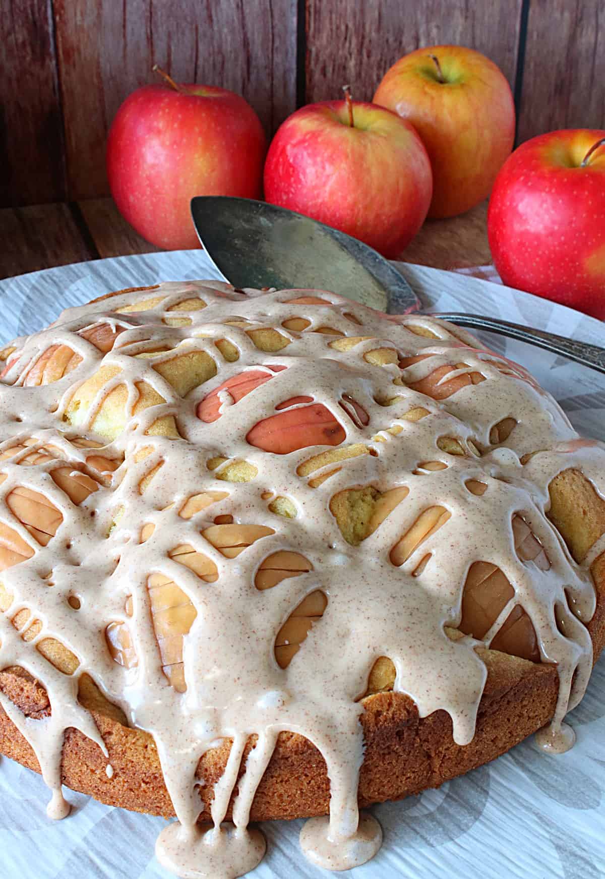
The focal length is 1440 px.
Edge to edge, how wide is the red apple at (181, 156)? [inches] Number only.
2.9
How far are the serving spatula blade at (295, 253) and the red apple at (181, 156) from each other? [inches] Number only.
2.9
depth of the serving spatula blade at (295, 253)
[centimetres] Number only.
61.5
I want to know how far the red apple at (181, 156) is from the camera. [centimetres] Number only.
64.1
